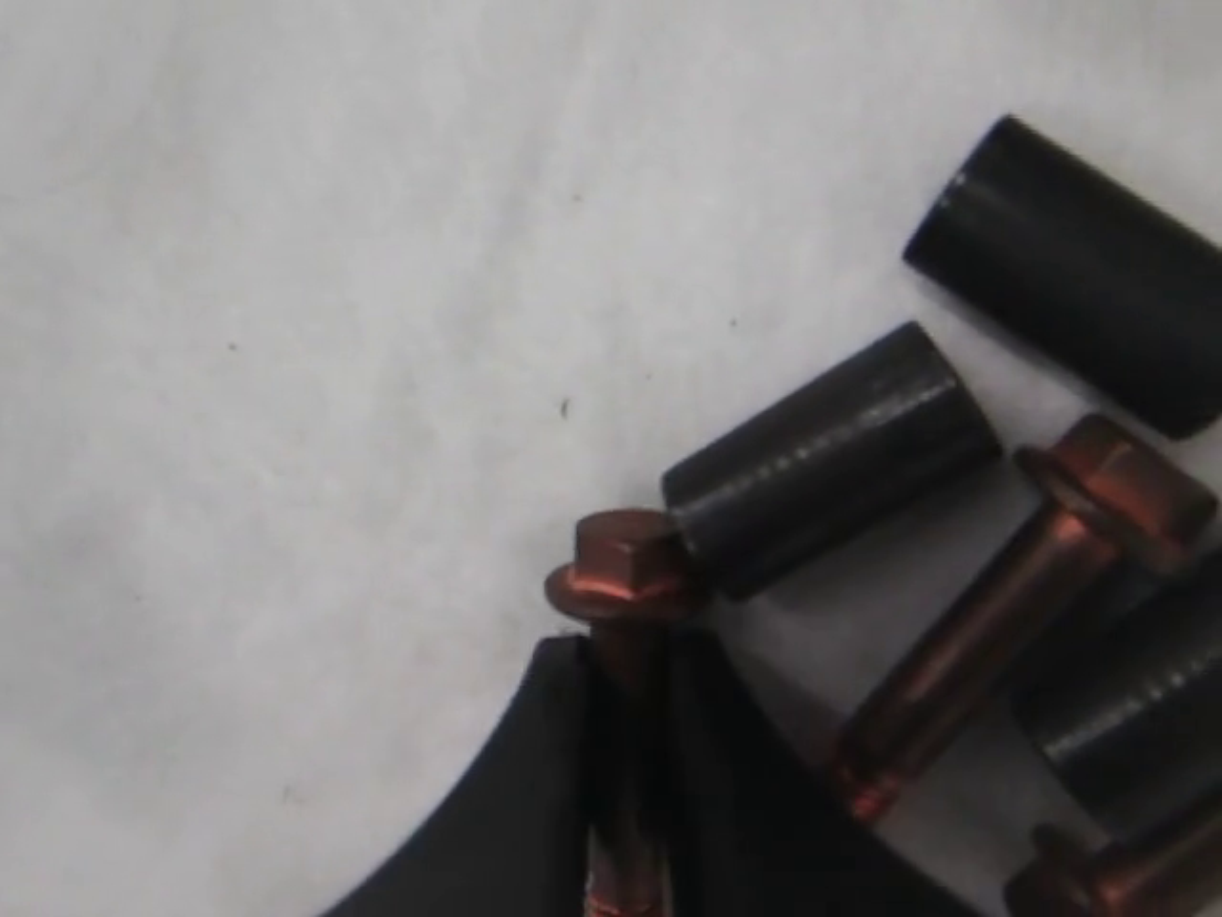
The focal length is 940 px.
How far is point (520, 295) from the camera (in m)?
0.12
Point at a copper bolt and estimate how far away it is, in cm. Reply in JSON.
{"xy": [613, 568], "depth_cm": 10.3}
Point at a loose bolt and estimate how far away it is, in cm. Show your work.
Position in the image: (1012, 610)
Edge pixels: (855, 713), (1163, 456)
Size in pixels = √((1163 − 855)² + (713 − 456)²) = 401 px
Actual size ≈ 4.2 cm
Distance from the camera = focal length × actual size / size in pixels = 940 × 4.2 / 401 = 9.8 cm
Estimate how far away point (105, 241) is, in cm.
13.4
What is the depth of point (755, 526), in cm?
10.0
